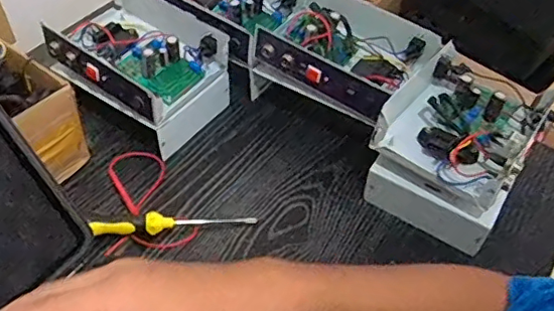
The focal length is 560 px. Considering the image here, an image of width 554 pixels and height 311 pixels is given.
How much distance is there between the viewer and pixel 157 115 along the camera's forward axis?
677 millimetres

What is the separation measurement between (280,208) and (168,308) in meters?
0.363

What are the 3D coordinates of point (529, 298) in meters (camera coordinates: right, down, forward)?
(0.190, 0.107, 0.438)

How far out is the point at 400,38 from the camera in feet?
2.495

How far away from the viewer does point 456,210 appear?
0.628 metres

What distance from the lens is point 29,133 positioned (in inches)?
24.90

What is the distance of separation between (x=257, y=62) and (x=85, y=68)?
227 millimetres

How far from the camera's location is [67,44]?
2.256 ft

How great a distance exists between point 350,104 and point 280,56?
4.25 inches

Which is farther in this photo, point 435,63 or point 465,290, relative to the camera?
point 435,63

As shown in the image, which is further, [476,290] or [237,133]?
[237,133]

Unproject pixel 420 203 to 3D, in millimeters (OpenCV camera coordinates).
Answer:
(164, 54, 654)

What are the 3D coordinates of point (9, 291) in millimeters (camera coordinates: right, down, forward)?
(-230, 116, 473)

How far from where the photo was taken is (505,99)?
0.676 m

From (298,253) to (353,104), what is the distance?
198mm

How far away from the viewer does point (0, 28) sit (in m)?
0.981

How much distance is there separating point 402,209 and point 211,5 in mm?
392

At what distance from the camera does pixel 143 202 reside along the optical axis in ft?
2.259

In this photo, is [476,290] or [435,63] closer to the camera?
[476,290]

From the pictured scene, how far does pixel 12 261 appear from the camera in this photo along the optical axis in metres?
0.478

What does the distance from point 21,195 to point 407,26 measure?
53.0cm
